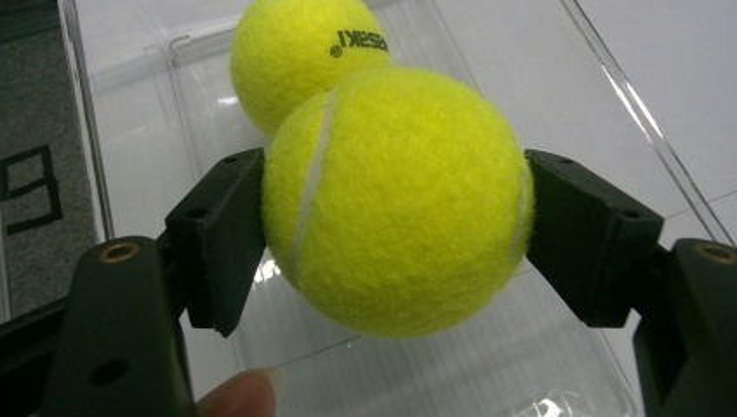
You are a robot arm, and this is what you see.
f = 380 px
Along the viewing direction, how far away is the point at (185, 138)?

Approximately 19.5 cm.

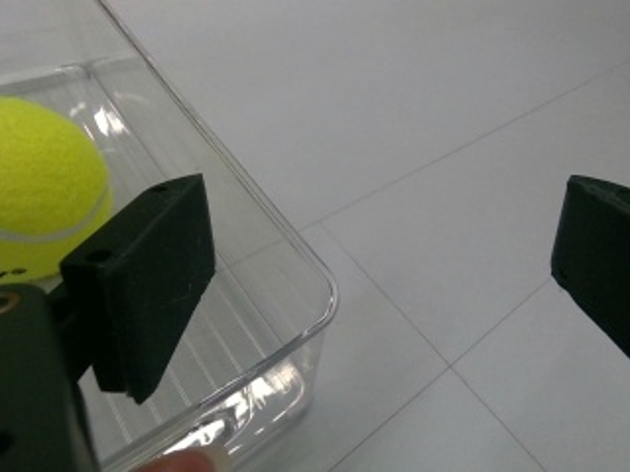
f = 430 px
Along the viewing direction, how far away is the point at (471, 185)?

Approximately 23.8 cm.

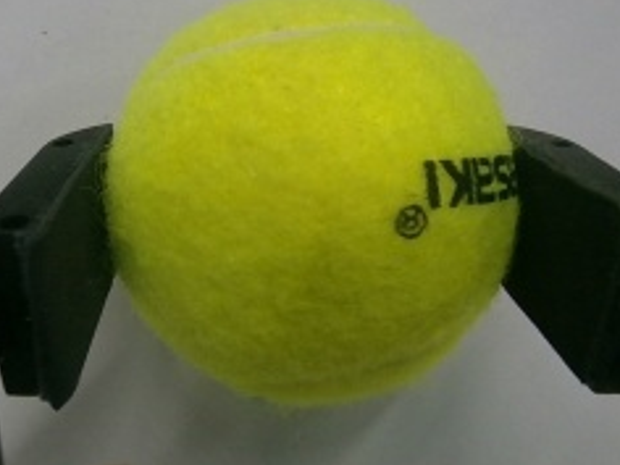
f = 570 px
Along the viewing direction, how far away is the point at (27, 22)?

Approximately 12.7 cm.

